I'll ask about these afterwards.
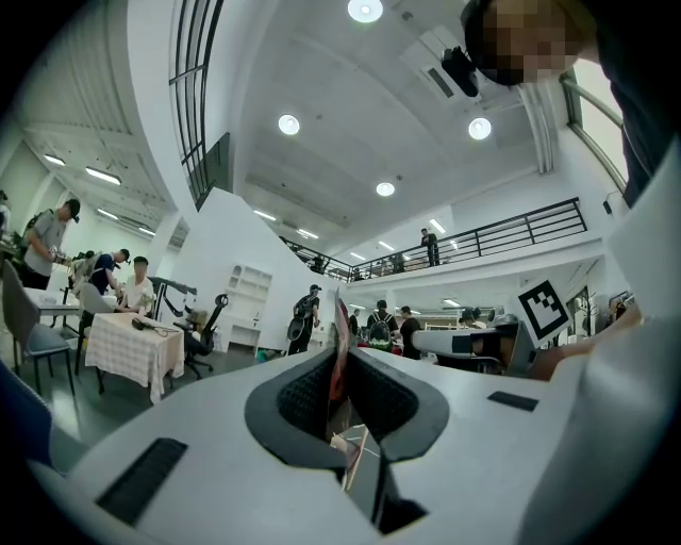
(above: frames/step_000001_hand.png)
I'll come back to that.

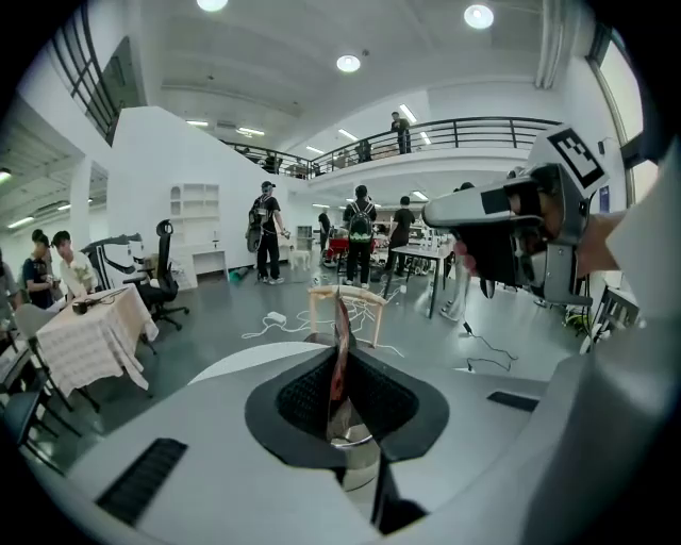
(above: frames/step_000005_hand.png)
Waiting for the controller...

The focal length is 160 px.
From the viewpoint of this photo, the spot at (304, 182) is 7.15 meters away.
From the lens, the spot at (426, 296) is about 3.09 meters away.
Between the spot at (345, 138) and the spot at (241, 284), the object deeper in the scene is the spot at (345, 138).
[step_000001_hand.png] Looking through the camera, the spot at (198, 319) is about 2.88 meters away.
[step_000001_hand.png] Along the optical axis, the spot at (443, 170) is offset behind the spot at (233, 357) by 1.74 meters.
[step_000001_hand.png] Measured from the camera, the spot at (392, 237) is 9.63 meters away.
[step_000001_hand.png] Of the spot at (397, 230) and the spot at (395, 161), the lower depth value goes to the spot at (395, 161).
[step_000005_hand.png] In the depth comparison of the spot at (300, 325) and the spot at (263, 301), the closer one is the spot at (300, 325).
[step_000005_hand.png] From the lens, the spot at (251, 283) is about 3.44 meters away.
